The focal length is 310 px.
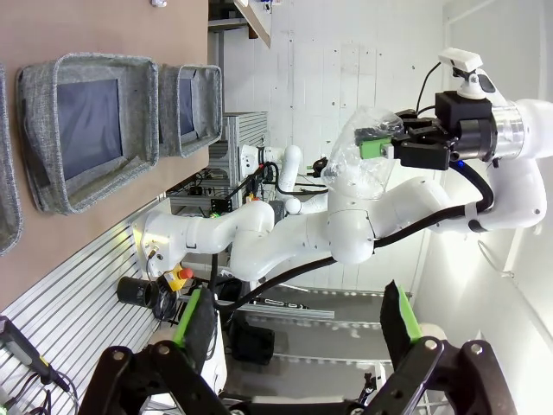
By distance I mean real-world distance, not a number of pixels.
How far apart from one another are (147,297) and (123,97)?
1.848 feet

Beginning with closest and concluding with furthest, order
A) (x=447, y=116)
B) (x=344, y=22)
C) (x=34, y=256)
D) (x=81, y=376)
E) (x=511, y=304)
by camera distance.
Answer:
(x=447, y=116)
(x=34, y=256)
(x=81, y=376)
(x=511, y=304)
(x=344, y=22)

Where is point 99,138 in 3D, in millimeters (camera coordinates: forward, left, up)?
(501, 330, 135)

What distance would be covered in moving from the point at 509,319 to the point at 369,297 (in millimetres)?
2480

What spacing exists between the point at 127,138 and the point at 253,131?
1912mm

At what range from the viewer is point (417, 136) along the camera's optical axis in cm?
35.0

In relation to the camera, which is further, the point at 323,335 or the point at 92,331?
the point at 323,335

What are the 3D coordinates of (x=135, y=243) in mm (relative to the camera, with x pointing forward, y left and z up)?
(886, 439, -95)

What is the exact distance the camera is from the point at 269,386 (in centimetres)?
297.2

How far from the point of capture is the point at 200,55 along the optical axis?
895mm

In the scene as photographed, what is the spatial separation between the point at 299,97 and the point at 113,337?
3213 millimetres

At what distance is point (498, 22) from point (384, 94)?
161.9 centimetres

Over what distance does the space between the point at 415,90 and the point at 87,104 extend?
3472 mm

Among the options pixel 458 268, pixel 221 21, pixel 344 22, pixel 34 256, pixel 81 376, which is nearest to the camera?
pixel 34 256

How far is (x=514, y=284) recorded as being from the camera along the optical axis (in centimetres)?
172.9

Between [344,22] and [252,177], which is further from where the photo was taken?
[344,22]

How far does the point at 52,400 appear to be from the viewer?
18.65 inches

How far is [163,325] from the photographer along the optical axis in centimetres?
105.8

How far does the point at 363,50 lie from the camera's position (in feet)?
10.157

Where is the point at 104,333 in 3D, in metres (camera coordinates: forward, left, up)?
(0.725, 0.481, -0.332)

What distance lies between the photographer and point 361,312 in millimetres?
3892

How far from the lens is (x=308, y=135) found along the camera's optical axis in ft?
11.639

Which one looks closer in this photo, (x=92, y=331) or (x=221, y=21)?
(x=92, y=331)
